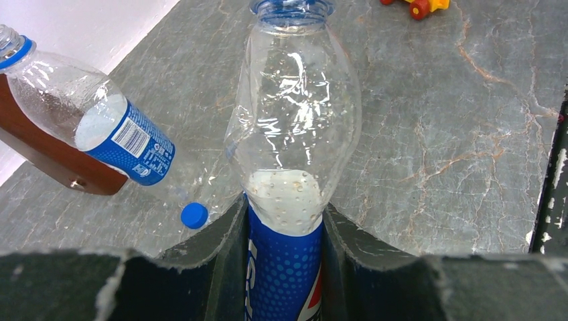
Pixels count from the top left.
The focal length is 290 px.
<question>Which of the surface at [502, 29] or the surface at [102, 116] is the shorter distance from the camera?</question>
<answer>the surface at [102, 116]</answer>
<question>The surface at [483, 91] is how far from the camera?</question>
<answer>33.1 cm</answer>
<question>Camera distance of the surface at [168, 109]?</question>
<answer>46.8 cm</answer>
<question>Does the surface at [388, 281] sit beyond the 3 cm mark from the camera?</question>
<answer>yes</answer>
